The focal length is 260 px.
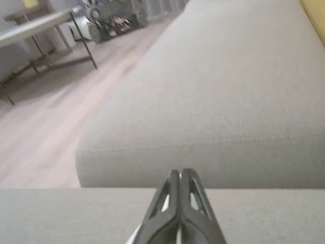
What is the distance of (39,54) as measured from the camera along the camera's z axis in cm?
282.6

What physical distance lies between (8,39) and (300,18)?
182.0cm

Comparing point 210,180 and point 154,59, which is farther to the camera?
point 154,59

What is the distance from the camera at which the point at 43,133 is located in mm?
1518

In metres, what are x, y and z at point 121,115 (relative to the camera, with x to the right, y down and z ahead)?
(-0.088, -0.013, 0.577)

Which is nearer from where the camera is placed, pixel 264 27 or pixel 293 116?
pixel 293 116

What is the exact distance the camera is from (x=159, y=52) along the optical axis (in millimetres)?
864

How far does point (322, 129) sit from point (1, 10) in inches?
129.76

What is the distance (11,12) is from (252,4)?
2813mm

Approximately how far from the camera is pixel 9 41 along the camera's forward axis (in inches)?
74.38

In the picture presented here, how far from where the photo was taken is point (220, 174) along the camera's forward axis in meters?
0.437

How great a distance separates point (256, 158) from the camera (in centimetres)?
41.6

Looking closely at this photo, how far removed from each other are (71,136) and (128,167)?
97.7cm

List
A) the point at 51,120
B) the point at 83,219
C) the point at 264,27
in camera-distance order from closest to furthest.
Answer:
the point at 83,219
the point at 264,27
the point at 51,120

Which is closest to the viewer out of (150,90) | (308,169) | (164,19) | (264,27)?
(308,169)

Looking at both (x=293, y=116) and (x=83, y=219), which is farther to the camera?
(x=293, y=116)

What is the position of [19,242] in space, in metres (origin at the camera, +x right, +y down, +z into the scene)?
(-0.177, 0.148, 0.314)

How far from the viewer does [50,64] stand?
271.8cm

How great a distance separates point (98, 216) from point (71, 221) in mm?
38

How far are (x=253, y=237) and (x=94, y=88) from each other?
1.811 metres

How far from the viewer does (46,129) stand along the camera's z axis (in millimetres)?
1561

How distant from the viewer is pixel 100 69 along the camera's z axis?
89.33 inches

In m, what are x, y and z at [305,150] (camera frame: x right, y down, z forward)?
(0.223, 0.044, 0.393)
